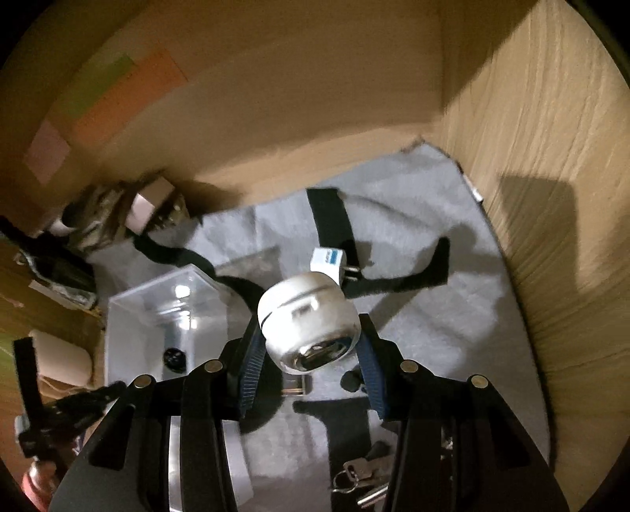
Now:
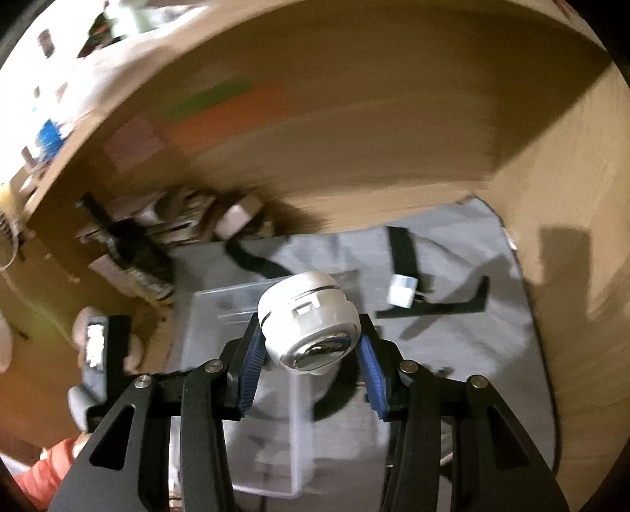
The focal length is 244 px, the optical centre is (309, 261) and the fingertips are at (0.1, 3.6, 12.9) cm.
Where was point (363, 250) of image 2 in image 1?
[283, 222]
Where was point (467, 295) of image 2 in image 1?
[419, 264]
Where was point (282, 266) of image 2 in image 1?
[197, 253]
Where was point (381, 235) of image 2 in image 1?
[303, 201]
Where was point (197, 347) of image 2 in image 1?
[122, 357]
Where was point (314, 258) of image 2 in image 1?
[228, 240]
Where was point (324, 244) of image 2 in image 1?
[239, 221]
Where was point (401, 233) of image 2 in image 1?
[329, 195]
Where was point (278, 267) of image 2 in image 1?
[194, 255]
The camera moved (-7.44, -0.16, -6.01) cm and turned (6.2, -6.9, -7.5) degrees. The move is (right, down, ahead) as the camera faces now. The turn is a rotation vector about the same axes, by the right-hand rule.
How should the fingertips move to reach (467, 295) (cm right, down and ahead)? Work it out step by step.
Match in image 1: (419, 264)
Lens distortion: too large to triangulate
Depth by eye ~ 27.4 cm
Right of the camera ~ 21.1 cm
Down from the camera ~ 4.6 cm
From the fingertips = (right, down, depth) - fingertips = (21.1, 4.6, 27.4) - (0.1, 3.6, 12.9) = (21.0, 1.0, 14.5) cm
If I closed now, would that point be between the fingertips? no
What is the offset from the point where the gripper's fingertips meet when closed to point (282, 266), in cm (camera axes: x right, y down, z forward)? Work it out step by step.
Match in image 1: (197, 253)
Lens distortion: too large to triangulate
Depth by eye ~ 39.1 cm
Right of the camera = (x - centre x) * depth / focal length = (282 - 309) * 39.1 / 244 = -4.3 cm
Down from the camera = (y - centre y) * depth / focal length = (266 - 261) * 39.1 / 244 = 0.8 cm
From the fingertips = (right, down, depth) - fingertips = (-4.3, 0.8, 39.1) - (0.1, 3.6, 12.9) = (-4.4, -2.8, 26.2) cm
If I closed now, would that point be between the fingertips? no
